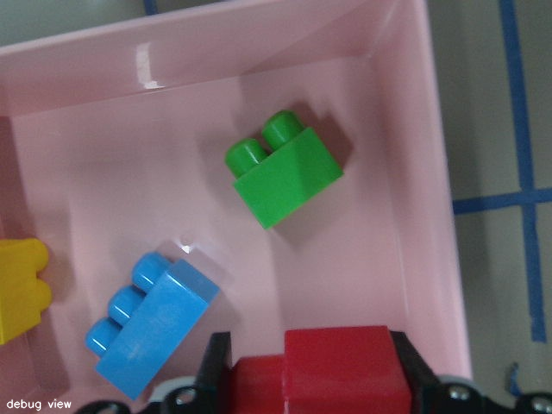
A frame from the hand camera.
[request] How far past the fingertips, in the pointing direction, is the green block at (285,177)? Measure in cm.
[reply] 10.5 centimetres
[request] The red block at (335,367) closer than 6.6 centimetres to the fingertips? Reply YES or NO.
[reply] YES
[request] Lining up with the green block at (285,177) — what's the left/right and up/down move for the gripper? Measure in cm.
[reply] left by 0.7 centimetres, then up by 6.6 centimetres
